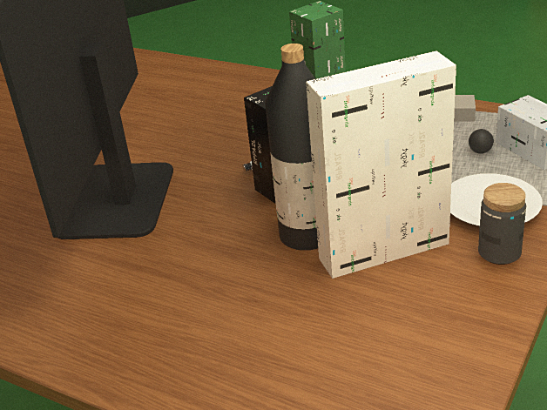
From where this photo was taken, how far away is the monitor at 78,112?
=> 1.20 metres
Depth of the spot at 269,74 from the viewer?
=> 1.76 metres
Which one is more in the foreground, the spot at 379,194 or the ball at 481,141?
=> the spot at 379,194
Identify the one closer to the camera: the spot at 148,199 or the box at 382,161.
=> the box at 382,161
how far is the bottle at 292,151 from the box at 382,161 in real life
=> 0.13 metres
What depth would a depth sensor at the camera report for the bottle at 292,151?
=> 1.13 metres
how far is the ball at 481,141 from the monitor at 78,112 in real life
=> 0.67 metres
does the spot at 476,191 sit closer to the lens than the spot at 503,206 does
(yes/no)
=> no
